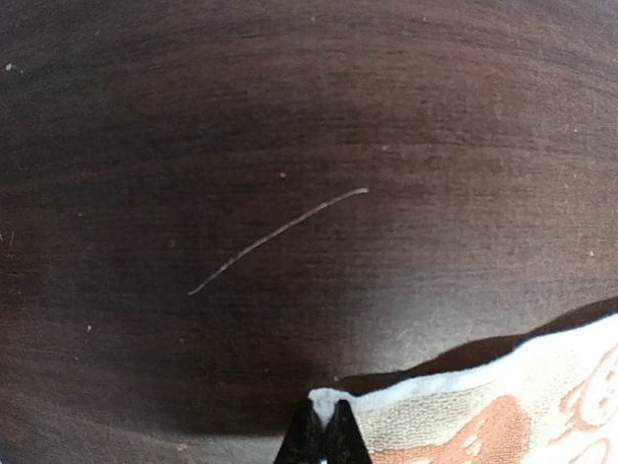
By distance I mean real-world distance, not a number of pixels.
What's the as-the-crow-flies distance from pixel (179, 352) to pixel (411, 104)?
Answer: 9.5 cm
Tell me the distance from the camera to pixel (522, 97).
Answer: 8.5 cm
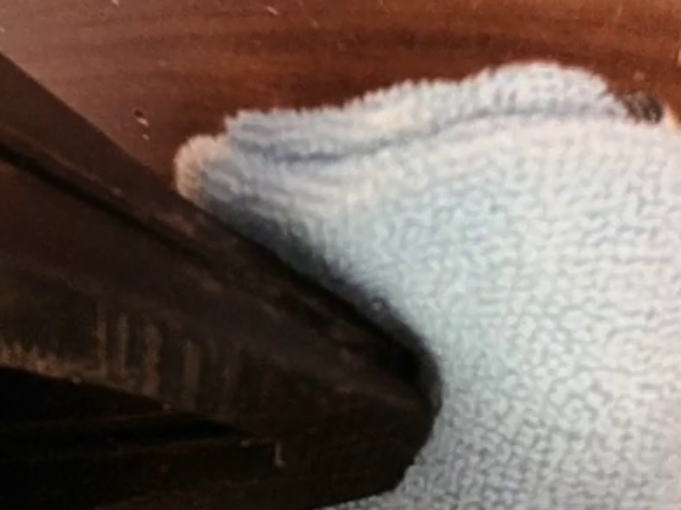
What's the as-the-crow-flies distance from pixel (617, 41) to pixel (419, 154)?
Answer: 4.8 cm
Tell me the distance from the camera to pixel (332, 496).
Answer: 6.1 cm
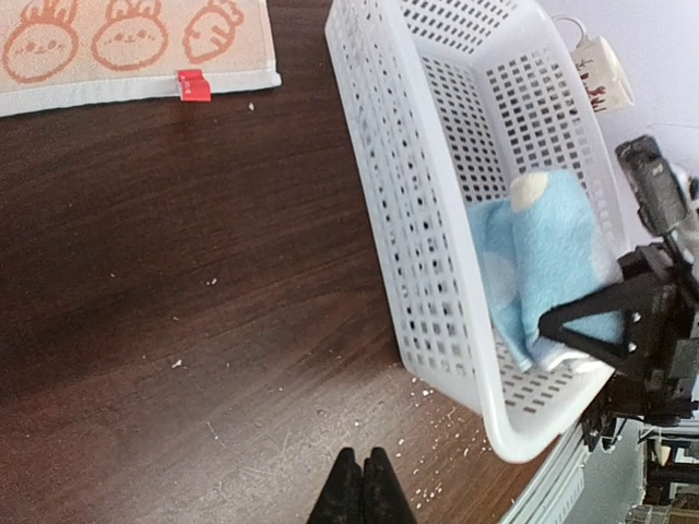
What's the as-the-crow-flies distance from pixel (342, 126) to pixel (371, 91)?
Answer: 4.8 cm
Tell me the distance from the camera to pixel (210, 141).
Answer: 19.3 cm
